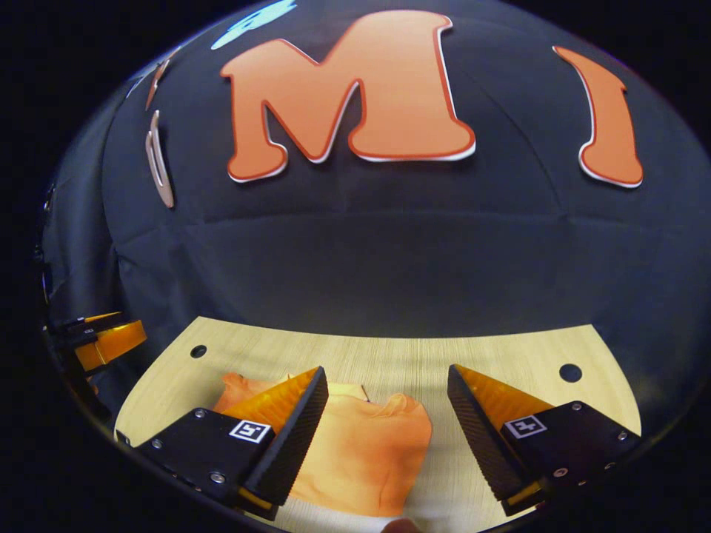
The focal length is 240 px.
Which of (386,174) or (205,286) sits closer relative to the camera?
(386,174)

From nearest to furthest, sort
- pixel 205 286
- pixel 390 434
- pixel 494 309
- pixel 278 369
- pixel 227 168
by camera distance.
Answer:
1. pixel 390 434
2. pixel 227 168
3. pixel 494 309
4. pixel 278 369
5. pixel 205 286

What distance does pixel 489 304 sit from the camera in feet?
1.158

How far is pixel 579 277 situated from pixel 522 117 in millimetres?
306

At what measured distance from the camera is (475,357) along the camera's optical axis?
1.198ft

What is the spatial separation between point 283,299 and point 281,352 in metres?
0.130

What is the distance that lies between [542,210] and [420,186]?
172mm

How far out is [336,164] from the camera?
0.909ft

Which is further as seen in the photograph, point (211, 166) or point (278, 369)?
point (278, 369)

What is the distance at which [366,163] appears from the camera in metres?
0.268

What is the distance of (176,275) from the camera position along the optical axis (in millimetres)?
526

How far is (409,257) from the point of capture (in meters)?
0.337

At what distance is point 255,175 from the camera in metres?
0.308

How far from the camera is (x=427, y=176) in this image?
0.259 metres

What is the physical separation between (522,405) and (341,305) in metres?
0.377

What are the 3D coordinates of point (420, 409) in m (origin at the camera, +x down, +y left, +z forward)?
(0.237, -0.089, 0.280)

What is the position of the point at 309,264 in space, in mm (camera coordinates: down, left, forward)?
(-4, 76, 390)

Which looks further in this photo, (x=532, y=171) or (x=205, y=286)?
(x=205, y=286)

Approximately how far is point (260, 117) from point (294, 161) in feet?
0.329

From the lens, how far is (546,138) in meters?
0.176

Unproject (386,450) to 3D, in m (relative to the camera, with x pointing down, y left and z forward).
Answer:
(0.282, -0.033, 0.227)

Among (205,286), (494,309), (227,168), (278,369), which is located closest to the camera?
(227,168)

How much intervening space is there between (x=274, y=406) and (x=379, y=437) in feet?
0.849
